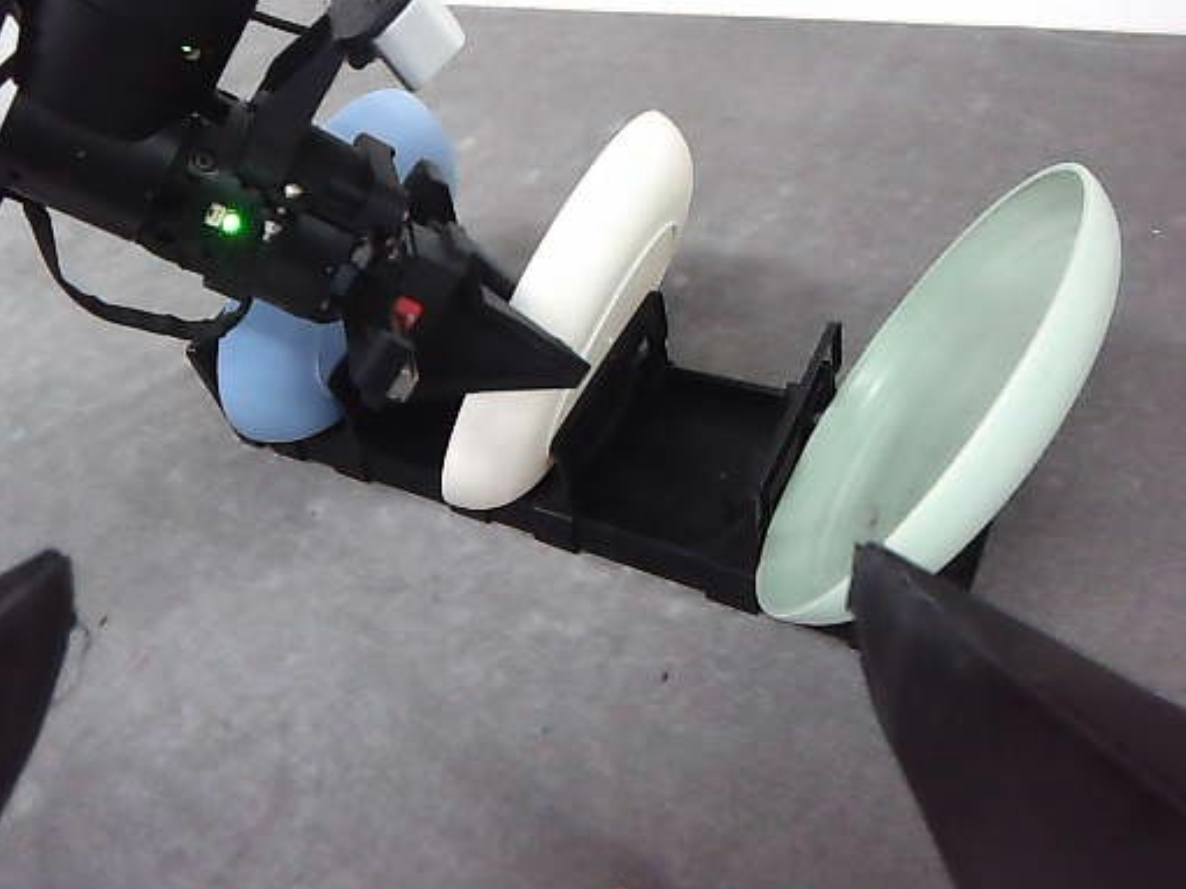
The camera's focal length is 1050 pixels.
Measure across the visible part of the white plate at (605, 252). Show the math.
Real size ≈ 18.0 cm
Opposite edges: (458, 506), (676, 132)
Size in the image = √((676 − 458)² + (506 − 132)²) = 433 px
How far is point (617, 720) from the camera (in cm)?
44.1
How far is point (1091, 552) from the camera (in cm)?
43.6
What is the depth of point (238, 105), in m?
0.339
